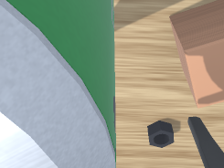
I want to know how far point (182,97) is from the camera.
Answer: About 181 mm from the camera.
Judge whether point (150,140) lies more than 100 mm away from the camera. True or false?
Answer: True
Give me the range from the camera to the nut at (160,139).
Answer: Maybe 204 mm.
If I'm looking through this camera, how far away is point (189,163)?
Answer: Roughly 234 mm from the viewpoint.
